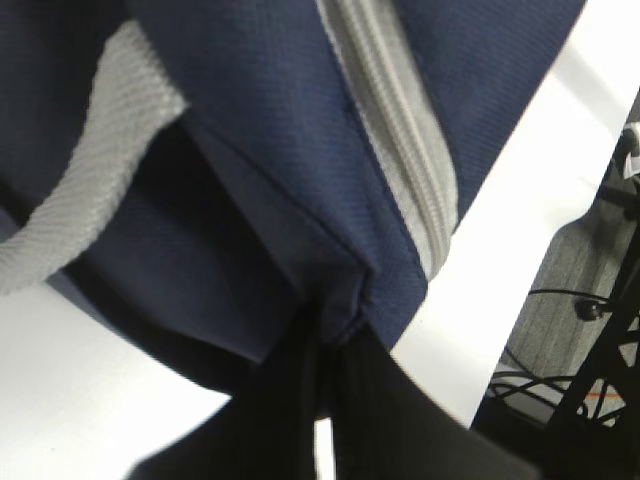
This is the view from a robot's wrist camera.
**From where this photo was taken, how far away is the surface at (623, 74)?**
about 17.7 inches

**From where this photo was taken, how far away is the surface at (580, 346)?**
about 44.2 inches

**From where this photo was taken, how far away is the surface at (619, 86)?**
about 17.4 inches

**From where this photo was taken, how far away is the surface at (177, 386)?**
about 10.3 inches

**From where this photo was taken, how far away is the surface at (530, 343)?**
about 41.8 inches

